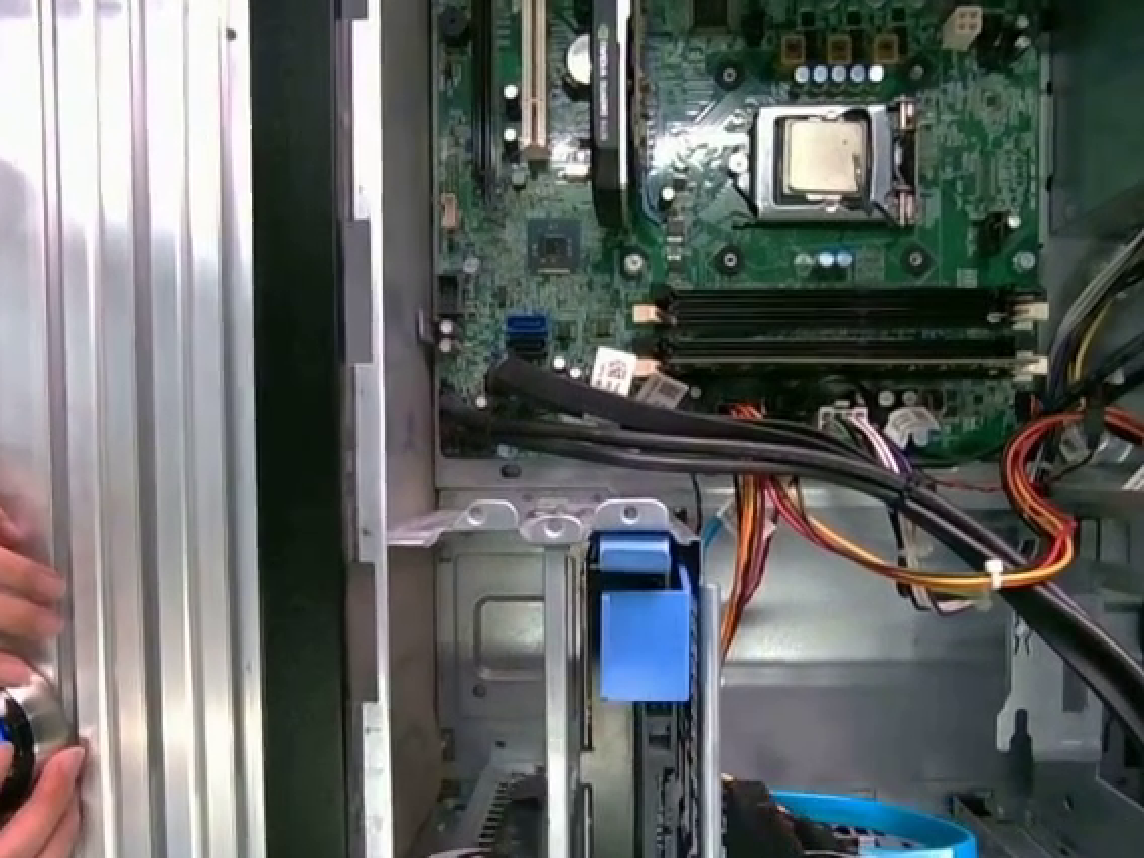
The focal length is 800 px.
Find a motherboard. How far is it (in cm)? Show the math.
Location: (716, 202)
Endpoints: (438, 230), (1042, 230)
Apparent size = 1042 − 438 = 604 px
Actual size ≈ 24.6 cm
Distance = focal length × actual size ÷ apparent size = 800 × 24.6 ÷ 604 = 32.6 cm
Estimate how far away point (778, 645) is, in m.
0.343
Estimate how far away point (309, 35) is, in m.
0.169
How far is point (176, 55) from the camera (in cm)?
34.5
